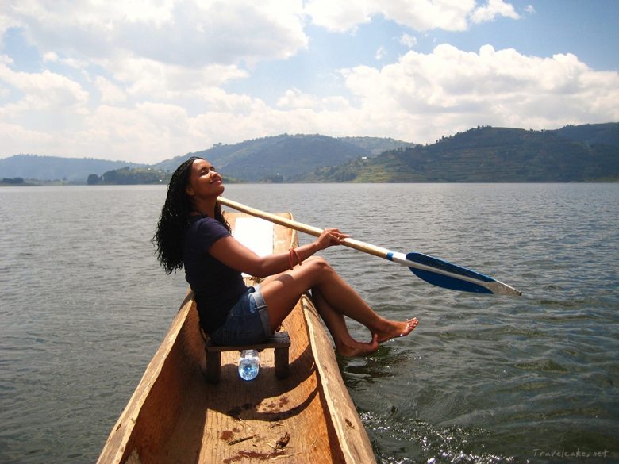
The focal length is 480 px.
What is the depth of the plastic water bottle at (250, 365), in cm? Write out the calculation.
Endpoints: (248, 349), (248, 381)
Actual size ≈ 37.3 cm
Apparent size = 381 - 349 = 32 px
Distance from the camera = focal length × actual size / apparent size = 480 × 37.3 / 32 = 559.5 cm
